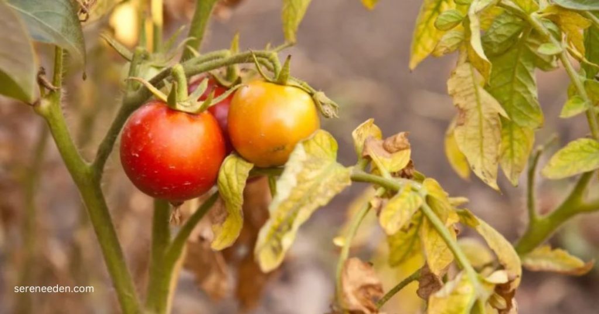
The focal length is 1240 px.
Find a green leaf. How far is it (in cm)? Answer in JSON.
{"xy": [300, 195], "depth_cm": 59.3}
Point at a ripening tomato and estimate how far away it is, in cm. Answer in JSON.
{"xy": [172, 151], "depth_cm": 66.1}
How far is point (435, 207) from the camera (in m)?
0.633
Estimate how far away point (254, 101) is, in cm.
65.7
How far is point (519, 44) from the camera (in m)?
0.692
